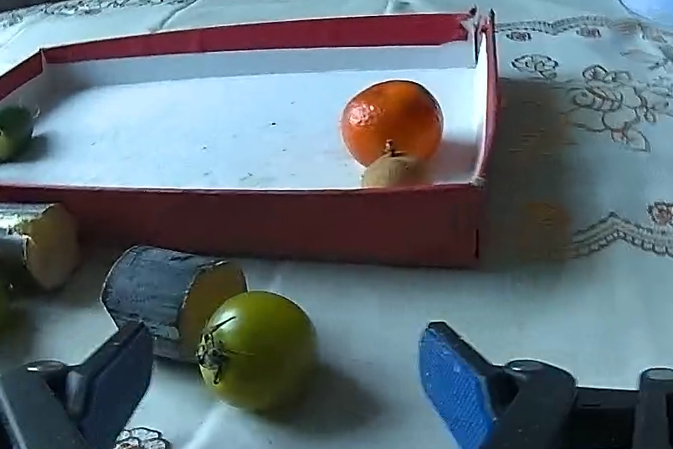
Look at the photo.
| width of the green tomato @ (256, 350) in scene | 0.03 metres |
